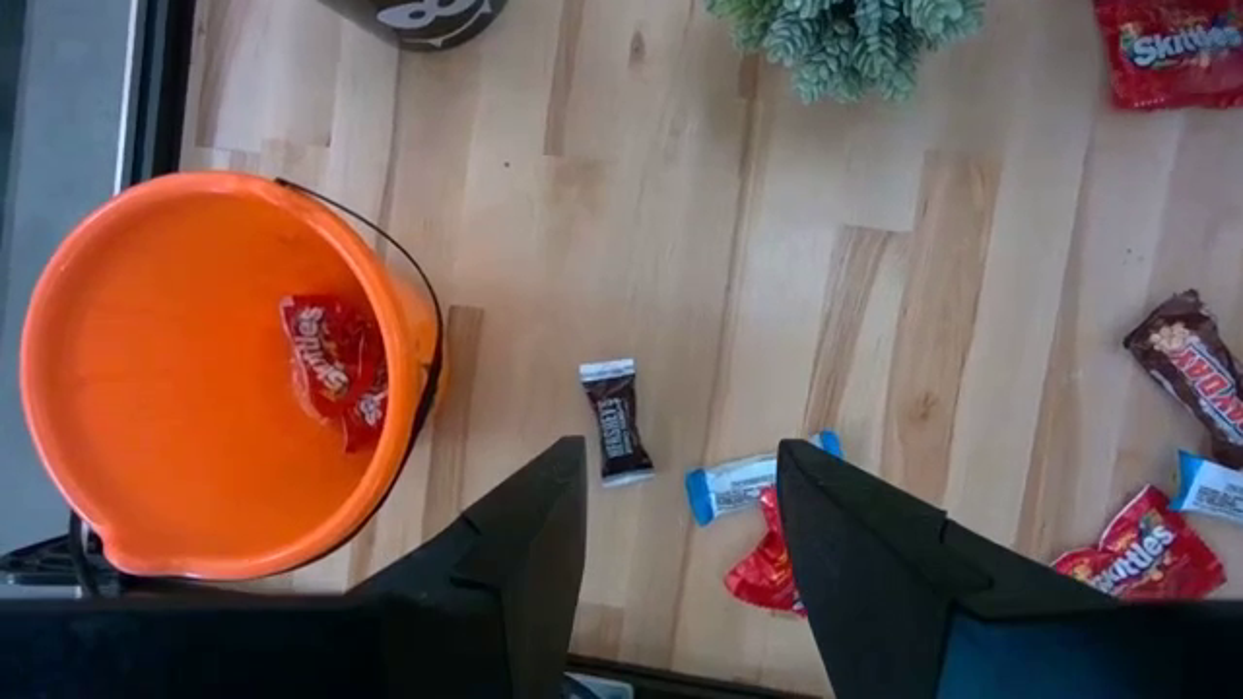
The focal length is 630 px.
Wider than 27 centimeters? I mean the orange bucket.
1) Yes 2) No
2
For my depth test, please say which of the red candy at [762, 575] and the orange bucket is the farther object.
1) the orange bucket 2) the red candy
2
